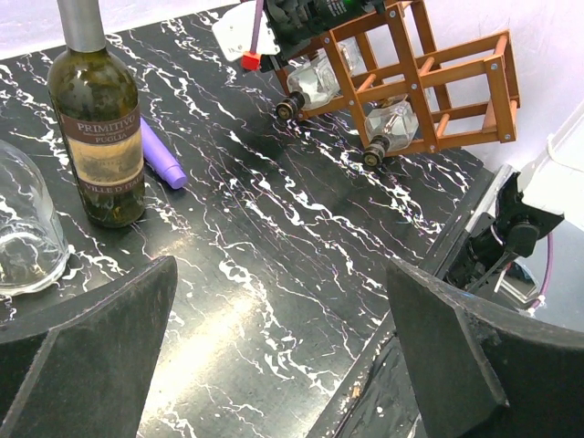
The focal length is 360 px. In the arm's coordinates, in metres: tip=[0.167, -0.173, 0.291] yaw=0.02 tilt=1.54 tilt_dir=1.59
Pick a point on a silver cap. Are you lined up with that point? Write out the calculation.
Silver cap: at (92, 40)
Spot straight below the gripper: (211, 403)
Offset right in the image ≈ -0.147 m
Offset up in the image ≈ 0.207 m
Image right, in the arm's axes = (cos(yaw), sin(yaw)) = (cos(0.02), sin(0.02)) = (1.000, 0.020)
Image up, in the arm's axes = (-sin(yaw), cos(yaw)) = (-0.020, 1.000)
Move = offset right · image right + offset up · image up = -0.147 · (1.000, 0.020) + 0.207 · (-0.020, 1.000) = (-0.151, 0.204) m
Target = tip + move = (0.167, -0.173) + (-0.151, 0.204) = (0.016, 0.031) m
Length of the move = √((-0.151)² + 0.204²) = 0.254 m
Lined up (within 0.02 m)? 0.254 ≥ 0.02, so no
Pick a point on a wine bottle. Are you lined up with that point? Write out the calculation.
Wine bottle: at (92, 86)
Spot straight below the gripper: (211, 403)
Offset right in the image ≈ -0.147 m
Offset up in the image ≈ 0.194 m
Image right, in the arm's axes = (cos(yaw), sin(yaw)) = (cos(0.02), sin(0.02)) = (1.000, 0.020)
Image up, in the arm's axes = (-sin(yaw), cos(yaw)) = (-0.020, 1.000)
Move = offset right · image right + offset up · image up = -0.147 · (1.000, 0.020) + 0.194 · (-0.020, 1.000) = (-0.151, 0.191) m
Target = tip + move = (0.167, -0.173) + (-0.151, 0.191) = (0.016, 0.018) m
Length of the move = √((-0.151)² + 0.191²) = 0.243 m
Lined up (within 0.02 m)? 0.243 ≥ 0.02, so no
